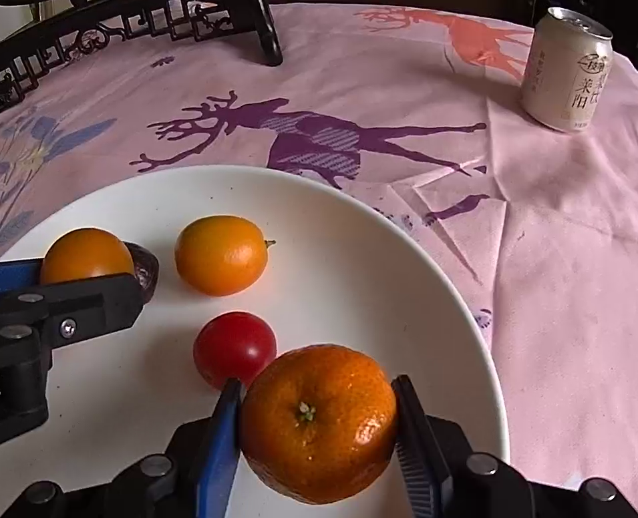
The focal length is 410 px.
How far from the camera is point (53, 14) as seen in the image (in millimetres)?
978

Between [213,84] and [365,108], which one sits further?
[213,84]

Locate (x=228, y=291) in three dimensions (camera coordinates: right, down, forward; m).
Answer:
(-0.039, 0.014, 0.173)

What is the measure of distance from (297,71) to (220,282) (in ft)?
0.798

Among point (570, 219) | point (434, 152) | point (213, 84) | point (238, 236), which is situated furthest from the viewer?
point (213, 84)

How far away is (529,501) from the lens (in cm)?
5.9

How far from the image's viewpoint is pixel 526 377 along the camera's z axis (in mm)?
157

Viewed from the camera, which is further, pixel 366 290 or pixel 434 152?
pixel 434 152

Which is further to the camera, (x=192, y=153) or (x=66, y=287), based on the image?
(x=192, y=153)

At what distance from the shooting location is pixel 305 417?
0.094m

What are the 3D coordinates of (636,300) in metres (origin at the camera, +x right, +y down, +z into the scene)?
(0.170, 0.019, 0.172)

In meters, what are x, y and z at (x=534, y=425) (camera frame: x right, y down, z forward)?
(0.089, 0.068, 0.143)

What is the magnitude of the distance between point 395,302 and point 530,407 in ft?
0.243

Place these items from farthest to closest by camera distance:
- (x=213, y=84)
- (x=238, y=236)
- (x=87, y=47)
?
(x=87, y=47)
(x=213, y=84)
(x=238, y=236)

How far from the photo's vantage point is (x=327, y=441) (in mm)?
90

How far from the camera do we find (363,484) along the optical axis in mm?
92

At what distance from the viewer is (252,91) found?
0.312m

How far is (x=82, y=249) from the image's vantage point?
120 millimetres

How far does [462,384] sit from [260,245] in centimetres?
9.9

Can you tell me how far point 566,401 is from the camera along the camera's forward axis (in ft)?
0.484

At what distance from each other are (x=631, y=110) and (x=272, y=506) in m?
0.429

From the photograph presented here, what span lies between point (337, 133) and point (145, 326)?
0.171m

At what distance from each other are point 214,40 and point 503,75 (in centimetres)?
29.9
